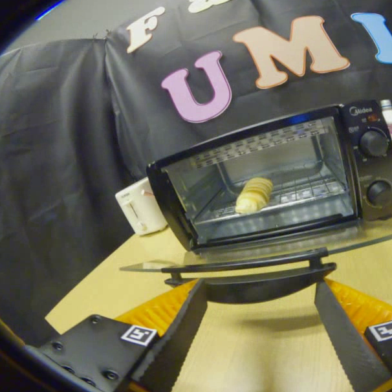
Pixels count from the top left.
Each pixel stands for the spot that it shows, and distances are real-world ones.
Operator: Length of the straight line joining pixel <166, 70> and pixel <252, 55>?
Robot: 15.8 inches
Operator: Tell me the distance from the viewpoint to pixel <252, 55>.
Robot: 23.7 inches
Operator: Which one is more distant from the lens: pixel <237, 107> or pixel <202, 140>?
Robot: pixel <202, 140>
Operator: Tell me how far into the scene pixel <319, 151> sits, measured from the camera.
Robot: 15.2 inches
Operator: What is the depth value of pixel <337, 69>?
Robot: 19.0 inches
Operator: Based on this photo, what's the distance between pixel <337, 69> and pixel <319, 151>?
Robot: 17.9 inches
